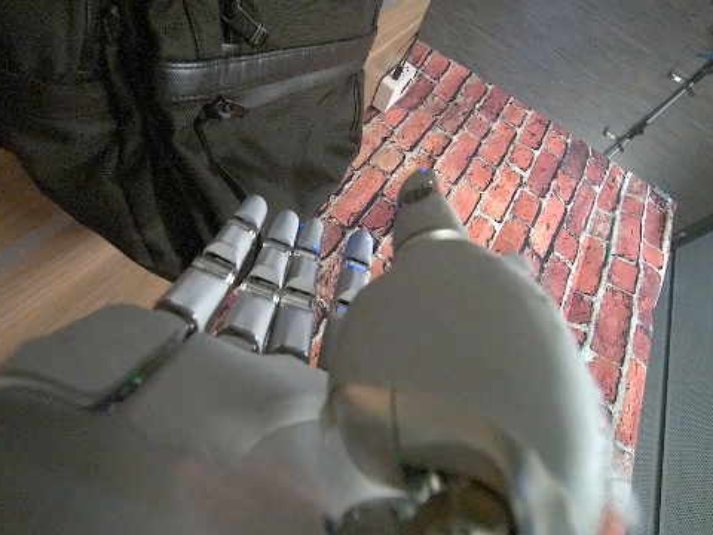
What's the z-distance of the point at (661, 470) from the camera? Roughly 132.2 centimeters.
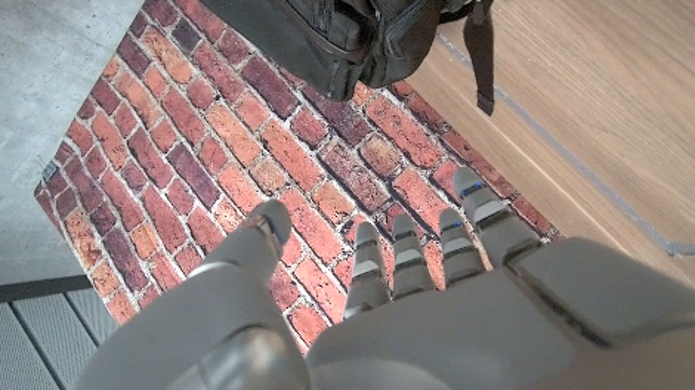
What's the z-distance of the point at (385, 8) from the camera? Roughly 26.6 centimeters.
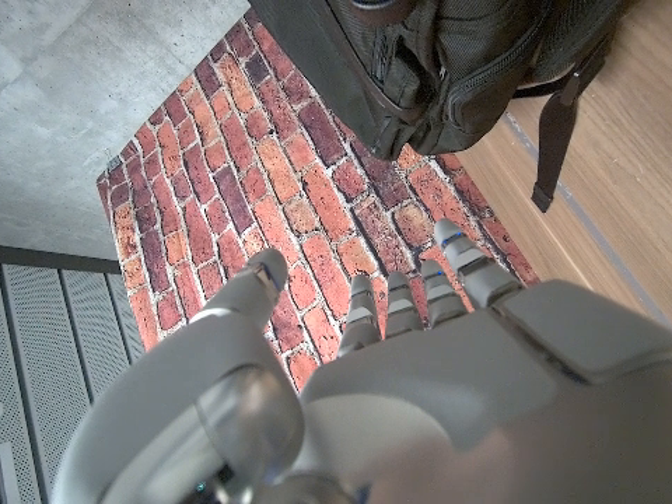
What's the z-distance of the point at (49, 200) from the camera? Roughly 127.2 centimeters.
